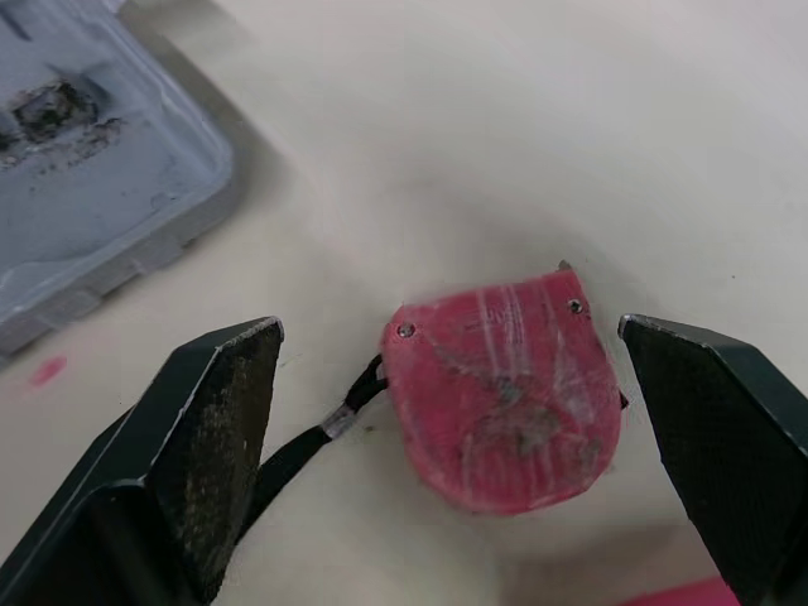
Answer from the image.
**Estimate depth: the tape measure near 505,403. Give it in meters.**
0.118 meters.

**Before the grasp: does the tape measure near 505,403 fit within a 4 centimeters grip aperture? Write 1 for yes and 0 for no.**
0

